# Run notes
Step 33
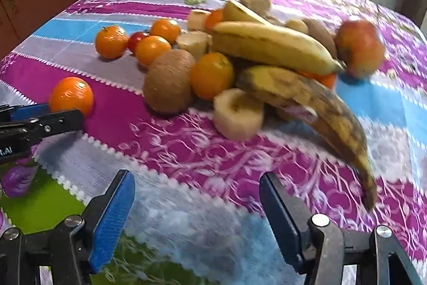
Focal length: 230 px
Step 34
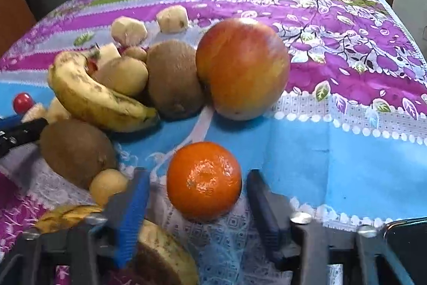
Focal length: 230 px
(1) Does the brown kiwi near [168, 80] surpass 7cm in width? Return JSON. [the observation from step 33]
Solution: {"value": false}
